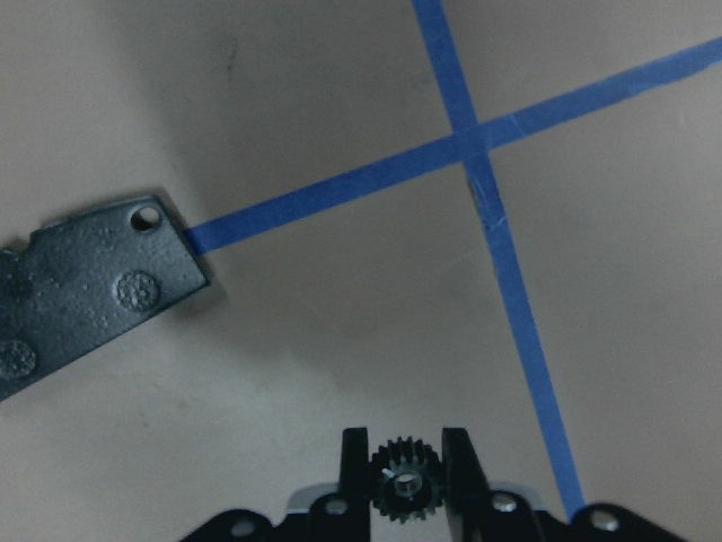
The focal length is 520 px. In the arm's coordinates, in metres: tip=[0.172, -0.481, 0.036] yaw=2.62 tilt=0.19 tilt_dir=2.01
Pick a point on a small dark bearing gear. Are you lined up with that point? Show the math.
Small dark bearing gear: at (406, 497)
Where the gripper would land: (404, 460)
Gap right in the image ≈ -0.001 m
Gap up in the image ≈ -0.009 m
Image right, in the arm's axes = (cos(yaw), sin(yaw)) = (cos(2.62), sin(2.62)) = (-0.867, 0.498)
Image up, in the arm's axes = (-sin(yaw), cos(yaw)) = (-0.498, -0.867)
Move = gap right × image right + gap up × image up = -0.001 × (-0.867, 0.498) + (-0.009) × (-0.498, -0.867) = (0.005, 0.007) m
New position = tip + move = (0.172, -0.481) + (0.005, 0.007) = (0.177, -0.474) m
Distance to move = √(0.005² + 0.007²) = 0.009 m
Lined up (within 0.02 m)? 0.009 < 0.02, so yes
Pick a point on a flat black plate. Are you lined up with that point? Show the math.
Flat black plate: at (90, 289)
Where the gripper would land: (404, 460)
Gap right in the image ≈ -0.094 m
Gap up in the image ≈ 0.052 m
Image right, in the arm's axes = (cos(yaw), sin(yaw)) = (cos(2.62), sin(2.62)) = (-0.867, 0.498)
Image up, in the arm's axes = (-sin(yaw), cos(yaw)) = (-0.498, -0.867)
Move = gap right × image right + gap up × image up = -0.094 × (-0.867, 0.498) + 0.052 × (-0.498, -0.867) = (0.056, -0.092) m
New position = tip + move = (0.172, -0.481) + (0.056, -0.092) = (0.228, -0.573) m
Distance to move = √(0.056² + (-0.092)²) = 0.108 m
Lined up (within 0.02 m)? 0.108 ≥ 0.02, so no
